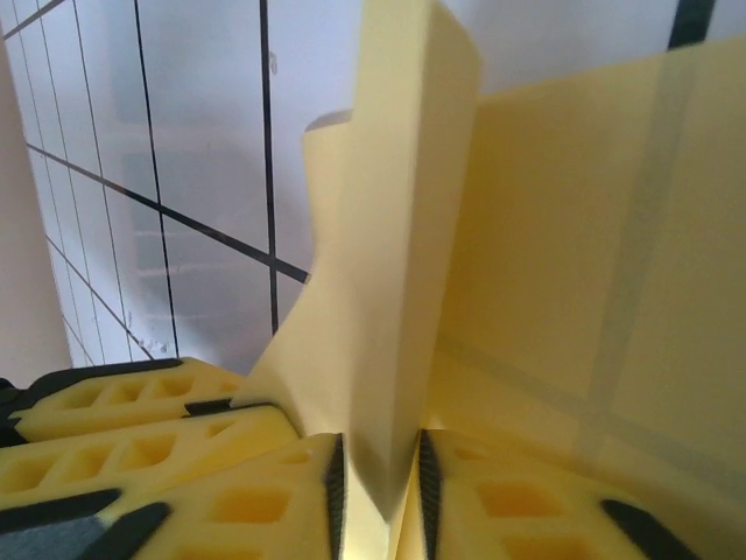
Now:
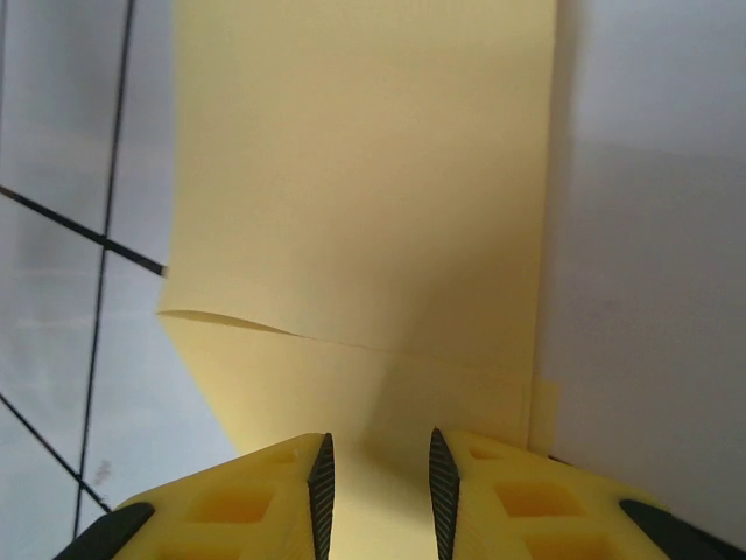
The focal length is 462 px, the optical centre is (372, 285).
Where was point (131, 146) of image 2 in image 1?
[97, 119]
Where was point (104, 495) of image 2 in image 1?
[133, 333]
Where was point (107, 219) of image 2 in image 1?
[100, 166]
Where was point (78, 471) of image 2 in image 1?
[124, 324]
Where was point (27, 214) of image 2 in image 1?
[80, 176]
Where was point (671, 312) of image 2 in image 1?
[221, 140]
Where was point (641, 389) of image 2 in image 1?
[224, 183]
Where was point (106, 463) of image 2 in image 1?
[130, 313]
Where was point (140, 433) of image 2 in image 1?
[134, 288]
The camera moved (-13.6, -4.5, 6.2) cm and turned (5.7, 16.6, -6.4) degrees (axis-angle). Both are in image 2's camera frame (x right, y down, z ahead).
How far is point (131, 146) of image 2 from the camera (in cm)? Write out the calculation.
Same point in image 1: (97, 119)
Lens distortion: small
Corrected for the turn = (97, 119) rotated by (-5.7, -16.6, 6.4) degrees = (-87, 91)
Shift in x = -87 - 131 = -218 px
Pixels from centre = -87 - 372 = -459 px
Depth = (focal length * move right - pixels from centre * move ahead) / shift = (462 * (-13.6) - (-459) * 6.2) / (-218) = (-6283.2 - (-2845.8)) / (-218) = -3437.4 / (-218) = 15.8 cm
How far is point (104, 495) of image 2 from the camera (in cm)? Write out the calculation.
Same point in image 1: (133, 333)
Lens distortion: small
Corrected for the turn = (133, 333) rotated by (-5.7, -16.6, 6.4) degrees = (-87, 355)
Shift in x = -87 - 104 = -191 px
Pixels from centre = -87 - 372 = -459 px
Depth = (focal length * move right - pixels from centre * move ahead) / shift = (462 * (-13.6) - (-459) * 6.2) / (-191) = (-6283.2 - (-2845.8)) / (-191) = -3437.4 / (-191) = 18.0 cm
